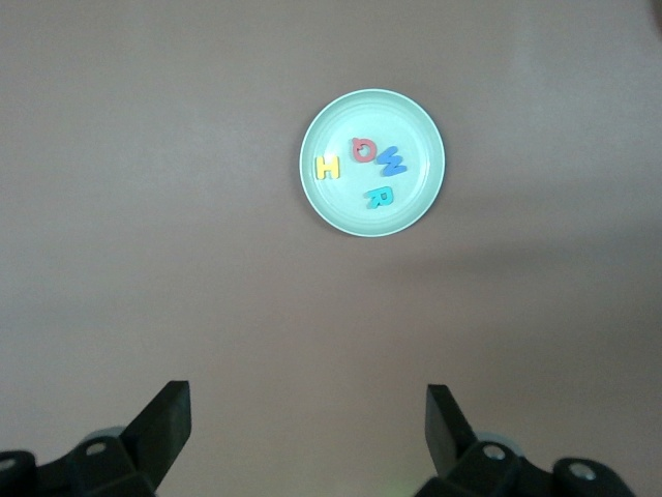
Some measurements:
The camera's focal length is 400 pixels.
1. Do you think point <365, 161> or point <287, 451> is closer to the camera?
point <365, 161>
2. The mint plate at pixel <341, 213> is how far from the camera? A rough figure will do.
58 cm
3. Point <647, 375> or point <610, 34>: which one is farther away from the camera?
point <647, 375>
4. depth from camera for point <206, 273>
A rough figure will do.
61 cm
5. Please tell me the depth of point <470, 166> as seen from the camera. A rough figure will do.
57 cm
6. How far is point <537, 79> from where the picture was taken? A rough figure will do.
55 cm
